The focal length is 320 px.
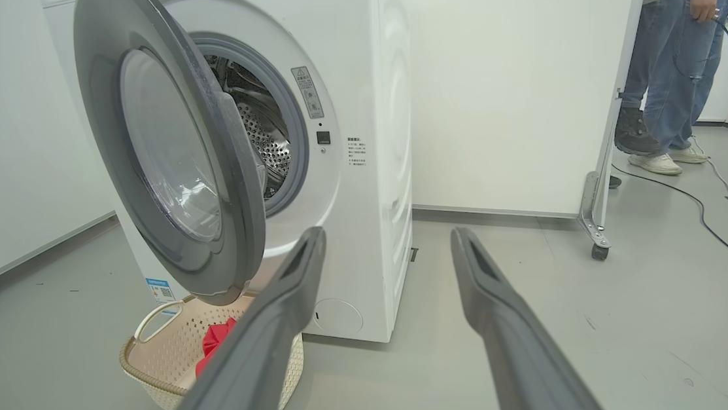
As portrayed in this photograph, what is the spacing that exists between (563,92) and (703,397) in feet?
2.413

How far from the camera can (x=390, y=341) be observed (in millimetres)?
691

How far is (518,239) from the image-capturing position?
105.9 cm

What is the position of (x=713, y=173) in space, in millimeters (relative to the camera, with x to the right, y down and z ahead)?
(1756, -167, 1494)

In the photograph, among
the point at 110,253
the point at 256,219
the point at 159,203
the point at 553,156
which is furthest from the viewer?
the point at 110,253

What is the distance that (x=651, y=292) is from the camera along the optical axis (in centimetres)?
75.5

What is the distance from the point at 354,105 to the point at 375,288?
328mm

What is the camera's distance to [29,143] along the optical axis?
3.248ft

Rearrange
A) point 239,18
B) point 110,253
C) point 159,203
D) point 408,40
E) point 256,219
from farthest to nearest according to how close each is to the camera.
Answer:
point 110,253 → point 408,40 → point 159,203 → point 239,18 → point 256,219

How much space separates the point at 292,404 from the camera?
0.564m

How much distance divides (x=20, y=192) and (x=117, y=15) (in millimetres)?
965

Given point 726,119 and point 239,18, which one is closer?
point 239,18

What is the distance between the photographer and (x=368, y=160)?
20.07 inches

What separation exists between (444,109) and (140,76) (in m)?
0.756

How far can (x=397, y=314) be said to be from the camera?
2.532ft

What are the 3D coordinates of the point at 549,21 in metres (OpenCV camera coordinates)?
(0.452, -0.446, 0.790)

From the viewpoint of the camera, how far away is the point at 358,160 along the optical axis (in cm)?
51.3

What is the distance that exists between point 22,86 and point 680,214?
2247mm

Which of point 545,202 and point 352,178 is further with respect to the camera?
point 545,202

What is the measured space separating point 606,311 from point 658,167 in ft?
4.363

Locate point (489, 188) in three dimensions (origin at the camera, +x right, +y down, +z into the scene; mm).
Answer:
(414, -55, 1056)

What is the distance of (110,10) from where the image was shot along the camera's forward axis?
0.392 meters

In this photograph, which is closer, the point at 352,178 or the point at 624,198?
the point at 352,178
